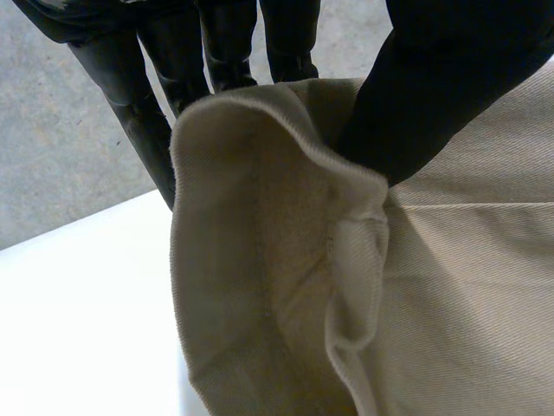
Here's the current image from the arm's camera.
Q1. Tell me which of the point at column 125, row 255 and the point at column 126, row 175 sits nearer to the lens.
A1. point at column 125, row 255

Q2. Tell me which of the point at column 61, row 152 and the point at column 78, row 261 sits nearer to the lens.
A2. point at column 78, row 261

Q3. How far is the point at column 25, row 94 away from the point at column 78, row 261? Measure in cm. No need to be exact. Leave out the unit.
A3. 28

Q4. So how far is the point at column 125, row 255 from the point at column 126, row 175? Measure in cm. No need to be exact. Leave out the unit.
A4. 20

